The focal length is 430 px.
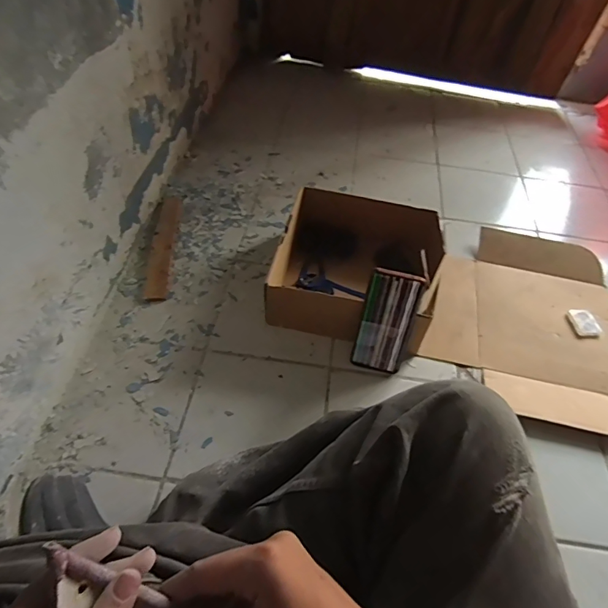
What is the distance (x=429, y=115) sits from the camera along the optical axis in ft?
3.874

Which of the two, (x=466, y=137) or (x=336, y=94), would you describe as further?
(x=336, y=94)

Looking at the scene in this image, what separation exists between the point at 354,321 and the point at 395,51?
101.0 centimetres

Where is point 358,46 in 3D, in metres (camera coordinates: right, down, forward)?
(0.162, -0.762, 1.278)

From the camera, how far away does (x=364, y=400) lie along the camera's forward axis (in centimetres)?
65.8

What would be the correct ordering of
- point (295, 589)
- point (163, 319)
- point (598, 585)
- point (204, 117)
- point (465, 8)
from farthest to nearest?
point (465, 8) > point (204, 117) > point (163, 319) > point (598, 585) > point (295, 589)

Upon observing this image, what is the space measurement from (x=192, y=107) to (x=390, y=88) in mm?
618

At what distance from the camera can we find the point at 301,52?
1.316m

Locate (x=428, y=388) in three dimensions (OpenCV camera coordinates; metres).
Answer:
(0.129, 0.087, 0.448)

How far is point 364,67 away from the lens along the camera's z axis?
1.314 m

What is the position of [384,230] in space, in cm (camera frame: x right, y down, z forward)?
(15.1, -13.9, 81.1)

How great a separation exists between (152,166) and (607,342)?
2.906 ft

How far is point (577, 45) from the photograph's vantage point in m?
1.220

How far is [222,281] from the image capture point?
0.788 meters

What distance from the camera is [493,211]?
1004 millimetres

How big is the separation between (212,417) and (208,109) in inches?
32.20

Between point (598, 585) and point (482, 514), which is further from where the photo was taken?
point (598, 585)

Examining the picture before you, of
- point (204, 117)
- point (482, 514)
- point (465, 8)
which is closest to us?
point (482, 514)

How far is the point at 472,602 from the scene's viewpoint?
343 mm

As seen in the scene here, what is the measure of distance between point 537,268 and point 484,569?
25.95 inches

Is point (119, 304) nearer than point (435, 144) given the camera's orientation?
Yes

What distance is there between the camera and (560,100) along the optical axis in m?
1.292

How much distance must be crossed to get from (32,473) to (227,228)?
522 millimetres
